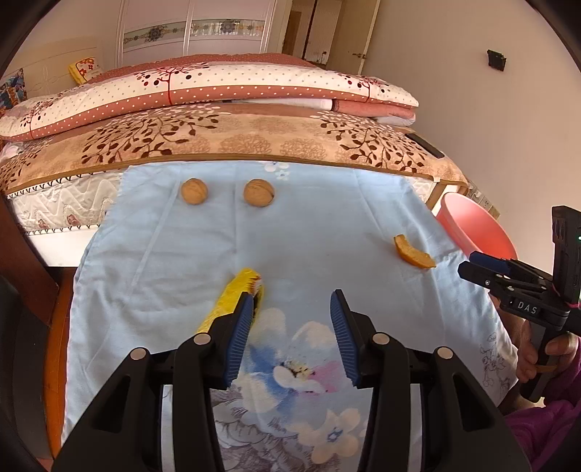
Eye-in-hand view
Operator: Please report the distance between the lens and pixel (163, 185). Answer in cm.
Robot: approximately 27.3 centimetres
Operator: distance camera pixel (182, 145)
Answer in cm.
Robot: approximately 37.7 centimetres
Operator: Can you tell if pixel (277, 280) is closer to the camera than pixel (395, 191)? Return a boolean.
Robot: true
Operator: closest to cam between pixel (294, 293) and pixel (239, 220)?
Robot: pixel (294, 293)
Operator: distance from camera to pixel (287, 133), in cm?
Robot: approximately 46.0 centimetres
Operator: Q: distance between pixel (163, 185) and pixel (287, 133), in cm?
Robot: approximately 30.0 centimetres
